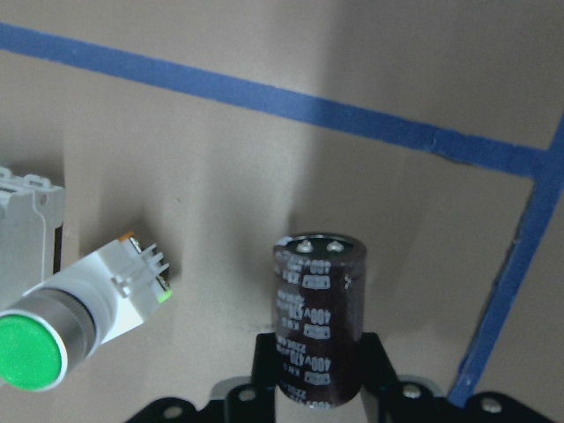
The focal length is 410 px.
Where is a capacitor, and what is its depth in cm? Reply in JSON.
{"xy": [318, 266], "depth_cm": 12.2}
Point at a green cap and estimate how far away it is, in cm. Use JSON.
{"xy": [30, 354], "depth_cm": 12.0}
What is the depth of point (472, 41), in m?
0.135
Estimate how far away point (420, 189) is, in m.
0.150
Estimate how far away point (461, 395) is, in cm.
16.8
